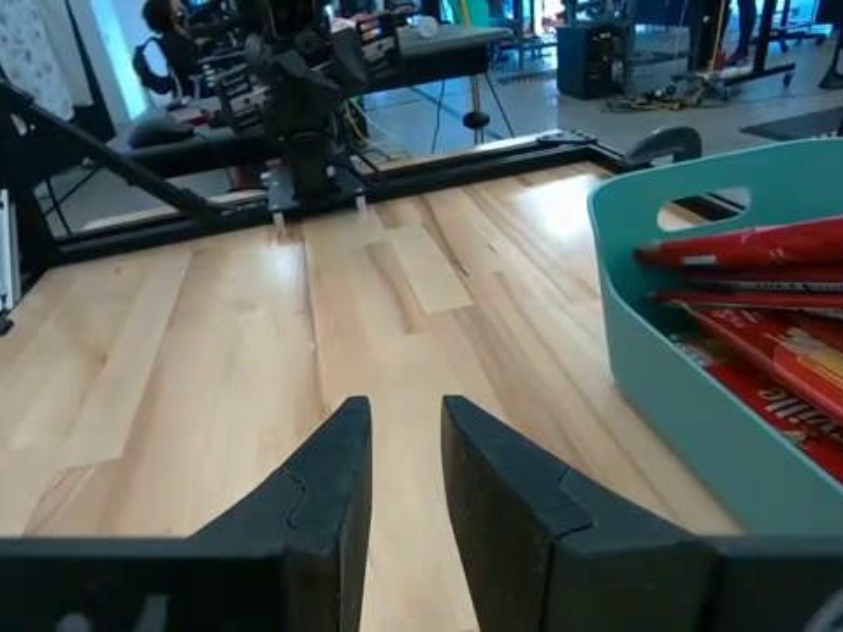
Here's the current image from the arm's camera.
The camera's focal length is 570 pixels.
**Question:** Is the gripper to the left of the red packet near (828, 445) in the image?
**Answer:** yes

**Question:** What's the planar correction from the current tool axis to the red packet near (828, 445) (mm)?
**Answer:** 174 millimeters right, 69 millimeters down

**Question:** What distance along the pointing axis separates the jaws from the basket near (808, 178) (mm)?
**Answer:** roughly 254 millimeters

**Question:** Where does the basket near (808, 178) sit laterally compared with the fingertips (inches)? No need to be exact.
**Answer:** 10 inches right

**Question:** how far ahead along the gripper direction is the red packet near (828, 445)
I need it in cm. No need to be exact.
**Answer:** roughly 9 centimeters

